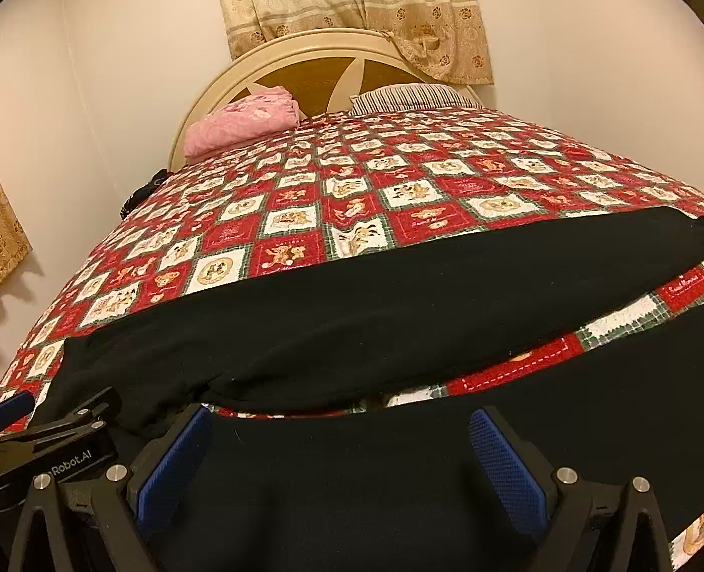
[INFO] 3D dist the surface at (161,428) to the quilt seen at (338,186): 454 mm.
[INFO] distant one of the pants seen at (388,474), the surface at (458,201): The surface at (458,201).
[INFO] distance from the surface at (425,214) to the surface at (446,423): 275 mm.
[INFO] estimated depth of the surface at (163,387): 207 mm.
